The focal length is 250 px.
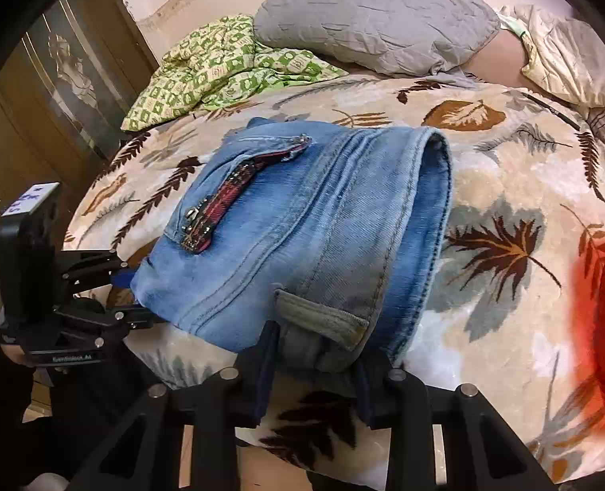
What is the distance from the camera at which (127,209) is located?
35.1 centimetres

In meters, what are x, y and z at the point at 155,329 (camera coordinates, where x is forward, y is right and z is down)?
(0.207, -0.152, 0.083)

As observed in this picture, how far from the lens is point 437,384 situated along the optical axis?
116 millimetres

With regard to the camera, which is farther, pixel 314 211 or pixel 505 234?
pixel 505 234

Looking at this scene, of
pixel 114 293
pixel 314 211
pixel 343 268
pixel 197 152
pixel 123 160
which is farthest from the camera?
pixel 123 160

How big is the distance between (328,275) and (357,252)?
0.054 feet

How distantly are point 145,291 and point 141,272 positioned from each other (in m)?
0.02

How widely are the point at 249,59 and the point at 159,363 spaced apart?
648 mm

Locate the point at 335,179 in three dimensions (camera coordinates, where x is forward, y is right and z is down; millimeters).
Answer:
(133, 18, -37)

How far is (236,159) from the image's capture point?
17.4 cm

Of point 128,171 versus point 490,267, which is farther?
point 128,171

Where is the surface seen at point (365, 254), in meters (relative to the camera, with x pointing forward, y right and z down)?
(0.104, 0.028, 0.004)

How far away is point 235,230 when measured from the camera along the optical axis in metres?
0.15

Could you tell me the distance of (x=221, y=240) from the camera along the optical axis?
0.15 meters

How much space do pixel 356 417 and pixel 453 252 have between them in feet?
0.45

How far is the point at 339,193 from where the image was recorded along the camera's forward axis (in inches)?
5.01

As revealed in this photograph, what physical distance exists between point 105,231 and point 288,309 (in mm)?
431

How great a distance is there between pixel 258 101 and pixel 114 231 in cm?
39.2

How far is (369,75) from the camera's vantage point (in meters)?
0.42

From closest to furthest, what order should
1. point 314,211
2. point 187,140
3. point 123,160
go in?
point 314,211
point 187,140
point 123,160

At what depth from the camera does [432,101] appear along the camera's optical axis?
30.6 cm

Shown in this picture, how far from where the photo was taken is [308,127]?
0.602 feet

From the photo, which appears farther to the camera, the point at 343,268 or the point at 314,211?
the point at 314,211
